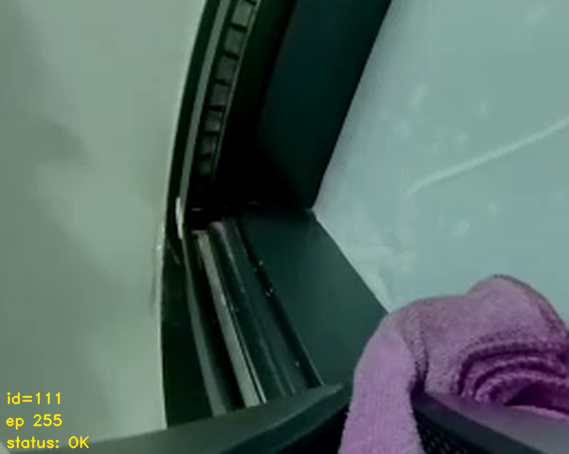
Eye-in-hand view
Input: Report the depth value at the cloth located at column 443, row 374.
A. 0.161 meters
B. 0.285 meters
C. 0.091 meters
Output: C
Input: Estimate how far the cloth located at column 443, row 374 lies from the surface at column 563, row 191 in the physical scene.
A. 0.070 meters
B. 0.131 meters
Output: A
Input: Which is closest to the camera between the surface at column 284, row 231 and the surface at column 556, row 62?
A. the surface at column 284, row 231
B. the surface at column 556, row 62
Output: B
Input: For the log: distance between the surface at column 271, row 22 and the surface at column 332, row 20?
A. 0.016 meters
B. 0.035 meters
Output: B
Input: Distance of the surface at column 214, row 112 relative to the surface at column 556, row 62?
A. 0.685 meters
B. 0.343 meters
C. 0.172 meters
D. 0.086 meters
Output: C
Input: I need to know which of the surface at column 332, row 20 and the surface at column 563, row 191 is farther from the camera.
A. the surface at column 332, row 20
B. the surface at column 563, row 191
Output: A
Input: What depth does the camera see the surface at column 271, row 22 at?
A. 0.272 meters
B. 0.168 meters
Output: B
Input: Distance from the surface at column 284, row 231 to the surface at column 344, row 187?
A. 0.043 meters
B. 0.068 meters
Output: A
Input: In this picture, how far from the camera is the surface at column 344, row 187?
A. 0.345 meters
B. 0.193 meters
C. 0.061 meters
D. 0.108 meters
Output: B
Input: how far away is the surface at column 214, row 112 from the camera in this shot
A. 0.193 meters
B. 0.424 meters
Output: A
